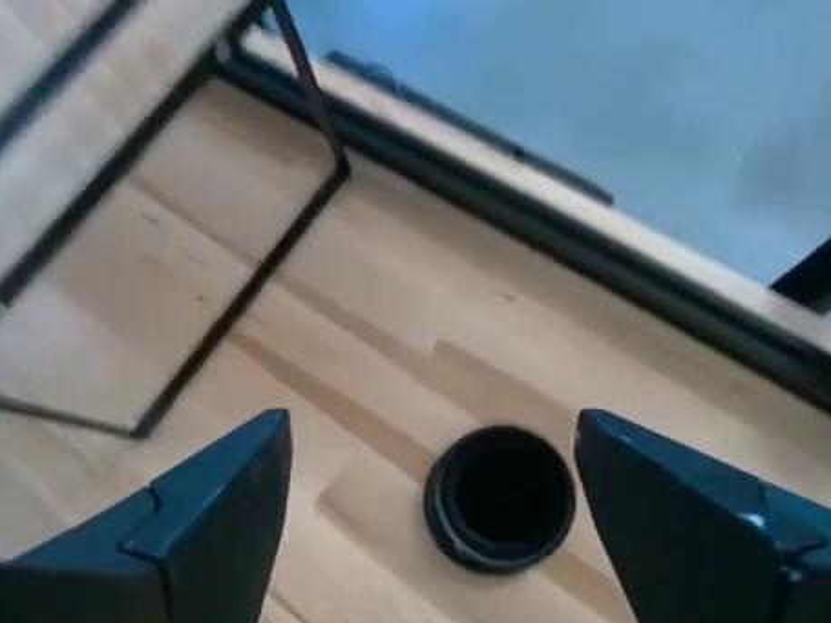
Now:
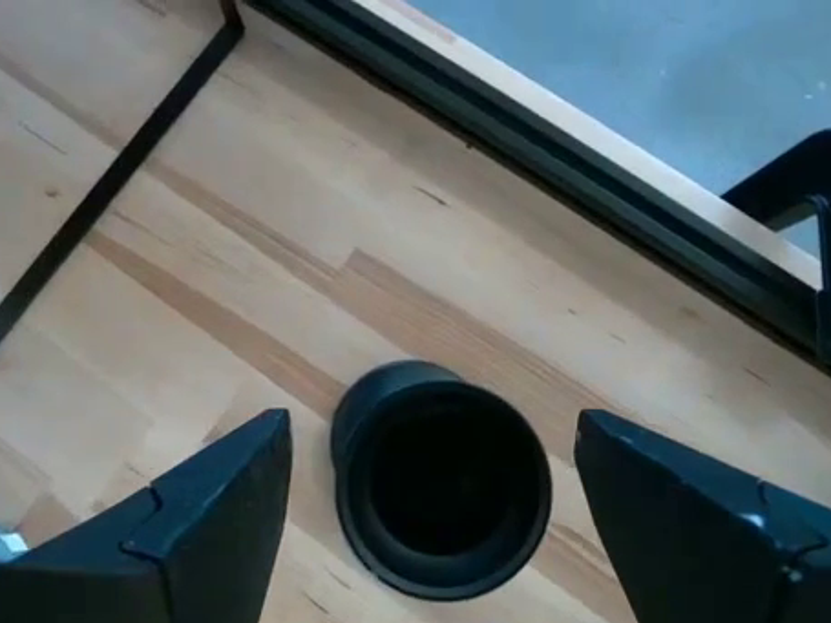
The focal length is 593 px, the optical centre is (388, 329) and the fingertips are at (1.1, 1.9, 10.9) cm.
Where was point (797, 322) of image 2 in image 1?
out of view
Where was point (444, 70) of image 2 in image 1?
[508, 193]
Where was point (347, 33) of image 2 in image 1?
[432, 169]
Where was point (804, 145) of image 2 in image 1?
out of view
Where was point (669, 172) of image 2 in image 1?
[710, 268]
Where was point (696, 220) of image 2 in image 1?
[735, 308]
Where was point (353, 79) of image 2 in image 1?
[438, 203]
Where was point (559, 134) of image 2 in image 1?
[606, 239]
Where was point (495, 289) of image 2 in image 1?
[560, 370]
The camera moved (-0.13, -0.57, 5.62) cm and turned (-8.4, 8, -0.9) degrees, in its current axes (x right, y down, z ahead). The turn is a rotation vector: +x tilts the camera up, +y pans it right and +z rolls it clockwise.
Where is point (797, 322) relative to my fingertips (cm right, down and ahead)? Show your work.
Match in image 1: out of view, so can't triangulate
Depth by eye ≈ 25.5 cm
Right of the camera ≈ 17.8 cm
Down from the camera ≈ -0.3 cm
Offset = (right, down, depth) - fingertips = (17.8, -0.3, 25.5) - (1.1, 1.9, 10.9) = (16.7, -2.2, 14.6) cm
Is that point where the fingertips would close? no
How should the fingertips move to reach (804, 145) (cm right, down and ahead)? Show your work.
Match in image 1: out of view, so can't triangulate
Depth by eye ≈ 26.4 cm
Right of the camera ≈ 18.7 cm
Down from the camera ≈ -8.3 cm
Offset = (right, down, depth) - fingertips = (18.7, -8.3, 26.4) - (1.1, 1.9, 10.9) = (17.6, -10.2, 15.5) cm
Is that point where the fingertips would close? no
